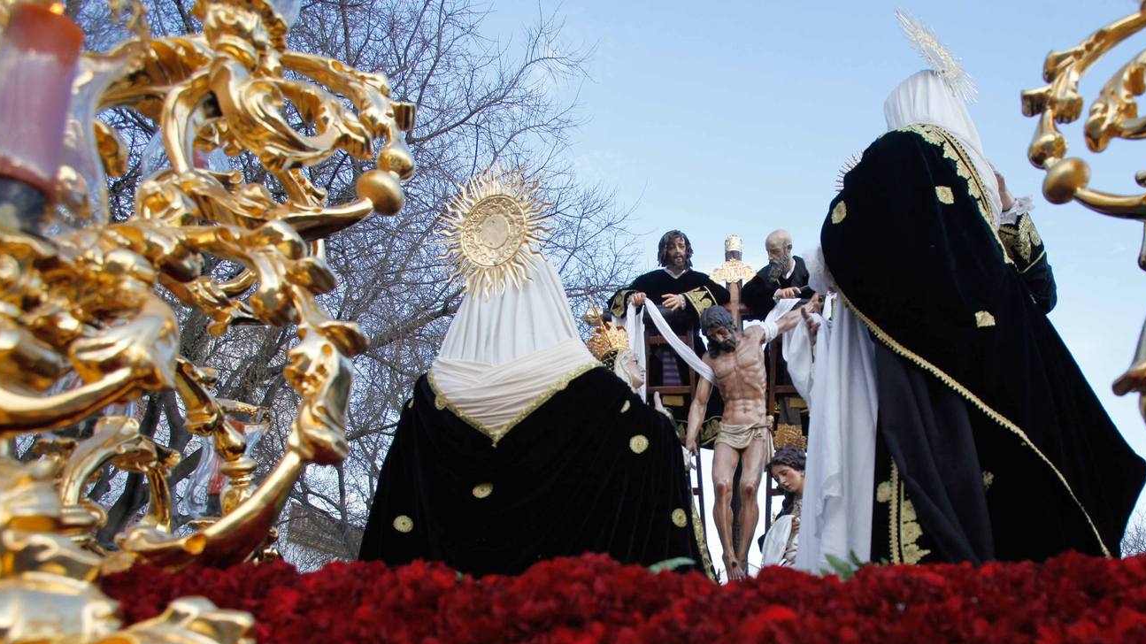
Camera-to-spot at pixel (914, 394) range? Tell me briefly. Roughly 4.39 meters from the viewpoint.
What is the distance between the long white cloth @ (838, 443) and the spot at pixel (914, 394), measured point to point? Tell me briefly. That's roughly 0.36 meters.
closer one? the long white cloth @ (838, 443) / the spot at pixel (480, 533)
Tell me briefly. Looks like the long white cloth @ (838, 443).
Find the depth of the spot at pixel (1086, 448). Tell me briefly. That's 4.34 meters.
